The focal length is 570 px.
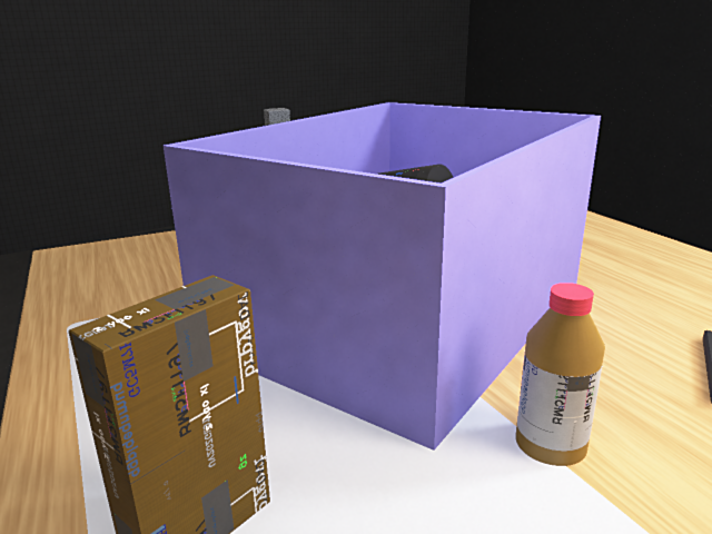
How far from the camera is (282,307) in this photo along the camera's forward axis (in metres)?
0.521

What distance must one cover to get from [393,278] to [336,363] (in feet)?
0.364

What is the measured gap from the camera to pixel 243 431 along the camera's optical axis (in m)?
0.378

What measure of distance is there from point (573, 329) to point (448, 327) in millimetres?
90

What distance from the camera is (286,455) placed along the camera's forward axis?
465 millimetres

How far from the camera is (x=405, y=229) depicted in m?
0.414

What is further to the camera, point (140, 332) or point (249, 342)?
point (249, 342)

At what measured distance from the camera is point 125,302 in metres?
0.741

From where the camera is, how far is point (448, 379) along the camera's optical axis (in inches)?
18.16

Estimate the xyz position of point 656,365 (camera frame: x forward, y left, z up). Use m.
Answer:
(0.582, -0.306, -0.100)

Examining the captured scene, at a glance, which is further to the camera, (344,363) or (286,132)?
(286,132)

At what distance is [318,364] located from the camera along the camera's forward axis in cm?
51.6

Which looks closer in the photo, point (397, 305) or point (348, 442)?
point (397, 305)

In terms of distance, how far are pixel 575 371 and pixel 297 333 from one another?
23.7 cm

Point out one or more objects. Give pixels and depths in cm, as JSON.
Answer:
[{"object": "box", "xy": [177, 409], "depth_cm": 33.1}, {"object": "bottle", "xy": [561, 378], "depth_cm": 42.0}]

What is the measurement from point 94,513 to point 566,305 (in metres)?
0.372

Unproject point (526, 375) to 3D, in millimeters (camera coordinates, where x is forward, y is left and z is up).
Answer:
(444, -133, -84)

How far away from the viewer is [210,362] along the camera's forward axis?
342 mm
